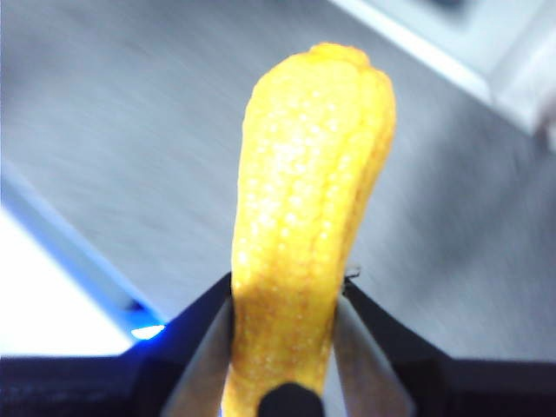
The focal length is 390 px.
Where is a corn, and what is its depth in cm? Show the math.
Pixel: (308, 208)
Endpoints: (234, 226), (354, 236)
Span in the image = √((354 - 234)² + (236 - 226)²) = 120 px
Real span ≈ 3.1 cm
Depth = focal length · real span / span in the image = 390 · 3.1 / 120 = 10.1 cm
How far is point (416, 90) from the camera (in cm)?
28.3
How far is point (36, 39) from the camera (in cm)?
33.2
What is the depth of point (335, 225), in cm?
9.5
